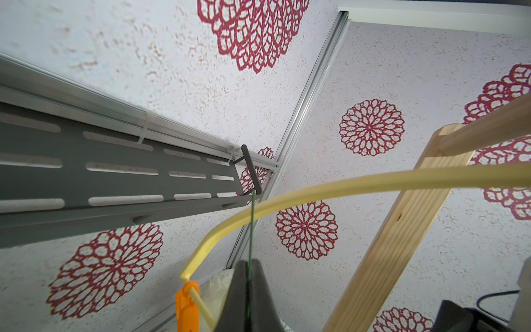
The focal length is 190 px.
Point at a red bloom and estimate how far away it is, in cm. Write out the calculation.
Pixel: (371, 126)
Opposite edges: (363, 101), (379, 153)
Span in the image = √((379 - 363)² + (153 - 101)²) = 54 px
Physical span ≈ 16.4 cm
Distance = focal length · physical span / span in the image = 190 · 16.4 / 54 = 57.7 cm
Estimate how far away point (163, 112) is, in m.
0.278
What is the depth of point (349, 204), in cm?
58.3
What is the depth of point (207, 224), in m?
0.497
